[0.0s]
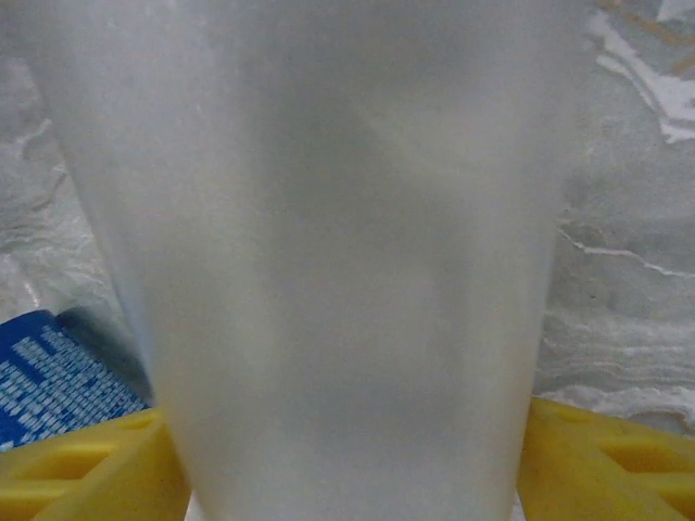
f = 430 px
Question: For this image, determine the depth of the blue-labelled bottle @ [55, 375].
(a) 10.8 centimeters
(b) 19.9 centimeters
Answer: a

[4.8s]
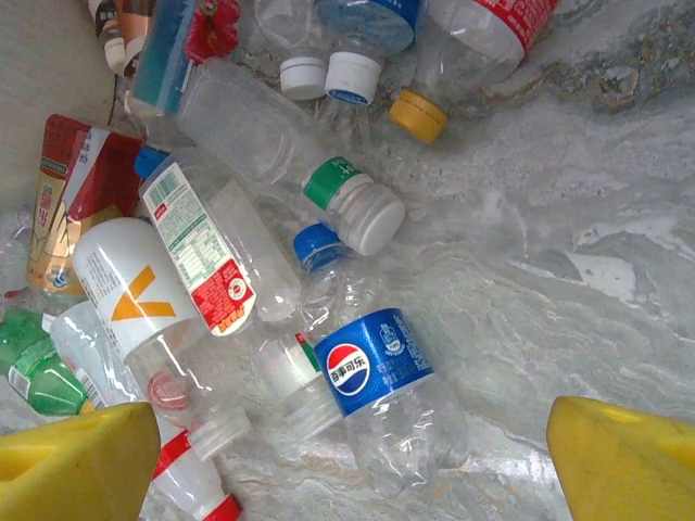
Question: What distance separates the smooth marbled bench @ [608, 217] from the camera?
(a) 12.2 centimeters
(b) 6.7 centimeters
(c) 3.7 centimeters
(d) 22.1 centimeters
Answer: d

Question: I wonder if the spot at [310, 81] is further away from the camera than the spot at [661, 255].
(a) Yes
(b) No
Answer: a

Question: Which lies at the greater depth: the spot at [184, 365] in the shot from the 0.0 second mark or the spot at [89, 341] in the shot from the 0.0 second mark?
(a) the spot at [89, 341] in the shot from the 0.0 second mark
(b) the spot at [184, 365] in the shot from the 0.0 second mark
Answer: a

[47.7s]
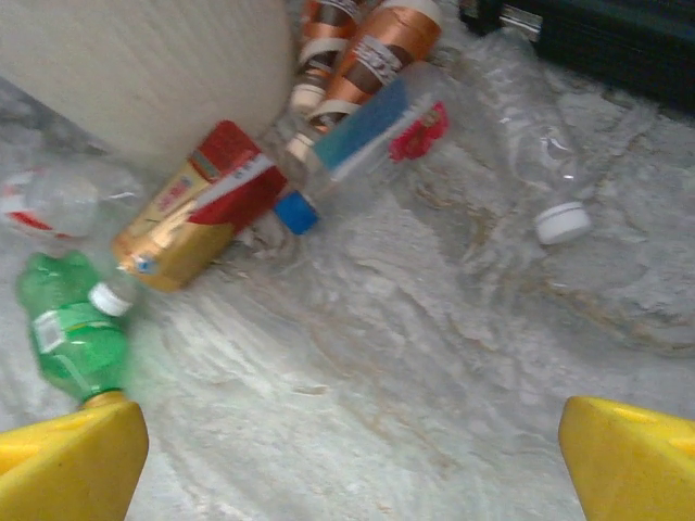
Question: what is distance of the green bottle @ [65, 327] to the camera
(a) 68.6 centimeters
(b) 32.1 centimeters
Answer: b

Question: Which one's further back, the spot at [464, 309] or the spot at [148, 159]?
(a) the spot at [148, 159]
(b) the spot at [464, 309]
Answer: a

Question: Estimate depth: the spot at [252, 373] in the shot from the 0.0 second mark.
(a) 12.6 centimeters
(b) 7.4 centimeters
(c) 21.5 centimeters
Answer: b

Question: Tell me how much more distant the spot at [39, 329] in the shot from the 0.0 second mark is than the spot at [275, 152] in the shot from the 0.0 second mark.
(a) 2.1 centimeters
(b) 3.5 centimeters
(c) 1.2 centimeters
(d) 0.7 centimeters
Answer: b

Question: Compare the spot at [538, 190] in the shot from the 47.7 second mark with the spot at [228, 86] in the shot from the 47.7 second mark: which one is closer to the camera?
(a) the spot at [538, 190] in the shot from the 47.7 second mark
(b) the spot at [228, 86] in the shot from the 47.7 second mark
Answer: a

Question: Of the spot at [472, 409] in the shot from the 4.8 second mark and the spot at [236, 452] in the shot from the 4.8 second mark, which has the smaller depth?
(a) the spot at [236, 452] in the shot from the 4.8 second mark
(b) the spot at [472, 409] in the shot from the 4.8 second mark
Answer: b

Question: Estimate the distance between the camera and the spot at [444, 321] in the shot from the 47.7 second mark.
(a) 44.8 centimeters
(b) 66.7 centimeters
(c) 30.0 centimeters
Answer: c

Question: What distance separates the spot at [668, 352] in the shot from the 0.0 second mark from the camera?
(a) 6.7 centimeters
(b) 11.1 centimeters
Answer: b

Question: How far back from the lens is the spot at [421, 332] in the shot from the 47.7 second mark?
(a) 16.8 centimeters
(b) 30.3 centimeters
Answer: b

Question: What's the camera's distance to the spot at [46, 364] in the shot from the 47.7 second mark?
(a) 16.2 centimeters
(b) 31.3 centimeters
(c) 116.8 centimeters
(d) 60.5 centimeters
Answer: b

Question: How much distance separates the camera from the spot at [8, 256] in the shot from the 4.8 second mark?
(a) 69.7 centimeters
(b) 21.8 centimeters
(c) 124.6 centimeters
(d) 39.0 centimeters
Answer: d

